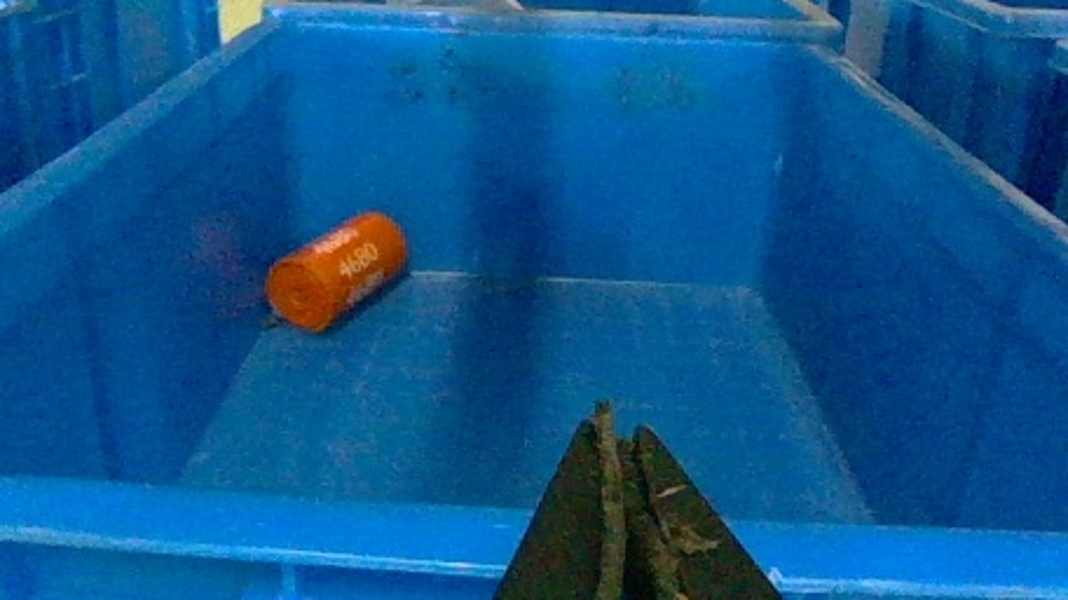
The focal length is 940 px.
[request] Where along the depth axis is the orange cap, counting from the camera?
Options: 33 centimetres | 53 centimetres | 21 centimetres | 85 centimetres
[reply] 53 centimetres
[request] how wide would u say the orange cap is
Options: 43 centimetres | 20 centimetres | 9 centimetres | 4 centimetres
[reply] 4 centimetres
[request] How far does the orange cap extend at its longest?
Options: 9 centimetres | 4 centimetres | 14 centimetres | 6 centimetres
[reply] 9 centimetres
[request] Find the distance between the blue bin at <69, 512> and the orange cap at <350, 263>.
Options: 53 centimetres | 38 centimetres
[reply] 38 centimetres
